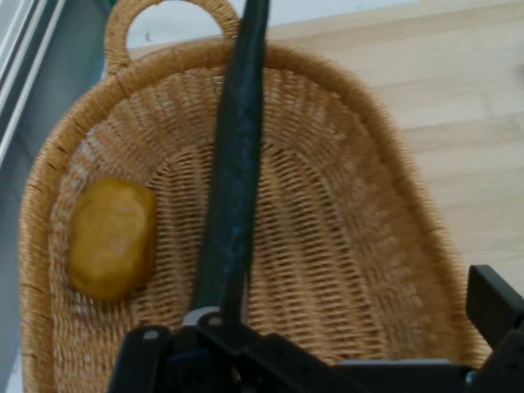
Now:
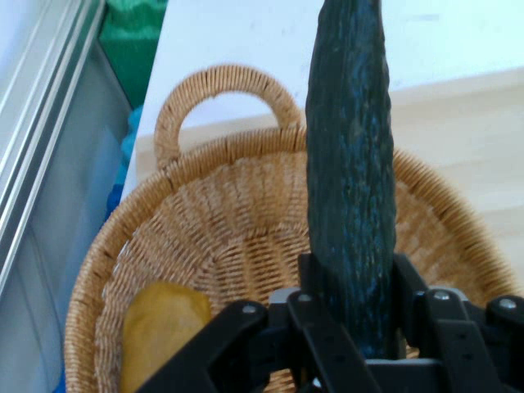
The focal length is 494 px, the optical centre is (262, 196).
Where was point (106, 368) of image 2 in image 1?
[60, 247]
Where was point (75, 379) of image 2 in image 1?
[26, 250]
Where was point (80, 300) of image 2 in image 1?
[34, 186]
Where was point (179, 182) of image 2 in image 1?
[131, 87]
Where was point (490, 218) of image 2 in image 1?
[425, 132]
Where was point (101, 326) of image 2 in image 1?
[57, 212]
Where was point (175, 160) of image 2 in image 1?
[125, 66]
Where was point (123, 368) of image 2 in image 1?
[71, 246]
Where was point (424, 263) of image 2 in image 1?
[354, 169]
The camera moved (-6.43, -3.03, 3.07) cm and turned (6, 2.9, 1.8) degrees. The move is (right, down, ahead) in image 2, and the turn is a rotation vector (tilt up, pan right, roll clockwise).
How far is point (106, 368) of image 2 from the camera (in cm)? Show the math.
Same point in image 1: (60, 247)
Lens distortion: small
With the camera's turn undone = (60, 247) rotated by (-6, -2.9, -1.8) degrees = (29, 309)
Shift in x = 29 - 106 = -77 px
Pixels from centre = 29 - 262 = -233 px
Depth = (focal length * move right - pixels from centre * move ahead) / shift = (494 * (-6.43) - (-233) * 3.07) / (-77) = (-3176.42 - (-715.31)) / (-77) = -2461.11 / (-77) = 32.0 cm
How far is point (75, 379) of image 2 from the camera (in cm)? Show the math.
Same point in image 1: (26, 250)
Lens distortion: small
With the camera's turn undone = (26, 250) rotated by (-6, -2.9, -1.8) degrees = (-7, 313)
Shift in x = -7 - 75 = -82 px
Pixels from centre = -7 - 262 = -269 px
Depth = (focal length * move right - pixels from centre * move ahead) / shift = (494 * (-6.43) - (-269) * 3.07) / (-82) = (-3176.42 - (-825.83)) / (-82) = -2350.59 / (-82) = 28.7 cm
